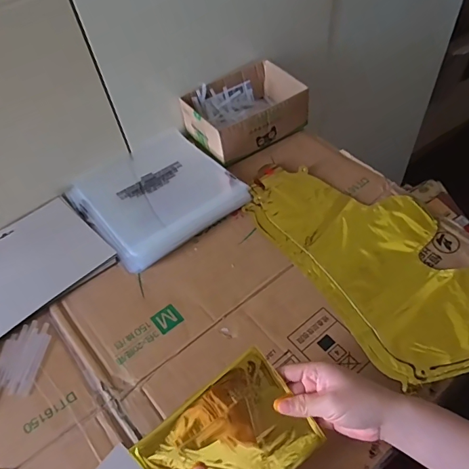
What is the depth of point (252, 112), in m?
0.667
